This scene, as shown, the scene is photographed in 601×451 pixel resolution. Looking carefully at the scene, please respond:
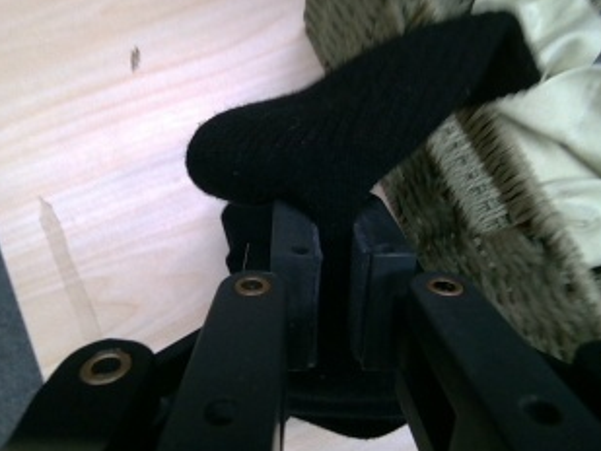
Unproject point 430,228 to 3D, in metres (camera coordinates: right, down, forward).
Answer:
(0.068, 0.002, 0.220)

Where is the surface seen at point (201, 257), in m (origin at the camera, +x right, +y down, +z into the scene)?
(-0.058, 0.019, 0.245)

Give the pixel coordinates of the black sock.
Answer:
(351, 137)

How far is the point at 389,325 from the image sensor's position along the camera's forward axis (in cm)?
8.7

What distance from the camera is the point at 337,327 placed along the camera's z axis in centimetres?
10.2

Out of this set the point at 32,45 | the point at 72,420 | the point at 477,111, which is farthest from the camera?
the point at 32,45

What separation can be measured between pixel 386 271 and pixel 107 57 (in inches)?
10.08

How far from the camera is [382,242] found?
0.292 feet

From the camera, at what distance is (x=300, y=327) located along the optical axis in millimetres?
87

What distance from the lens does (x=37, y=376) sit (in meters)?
0.811

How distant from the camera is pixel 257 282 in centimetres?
7.9

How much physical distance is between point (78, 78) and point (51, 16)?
0.160 ft

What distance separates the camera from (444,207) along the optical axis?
19.7 cm

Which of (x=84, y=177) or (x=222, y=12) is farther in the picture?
(x=222, y=12)

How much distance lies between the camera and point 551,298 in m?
0.149

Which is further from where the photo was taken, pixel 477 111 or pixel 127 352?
pixel 477 111

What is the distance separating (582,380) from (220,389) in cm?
5.2

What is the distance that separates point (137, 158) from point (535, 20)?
0.253m
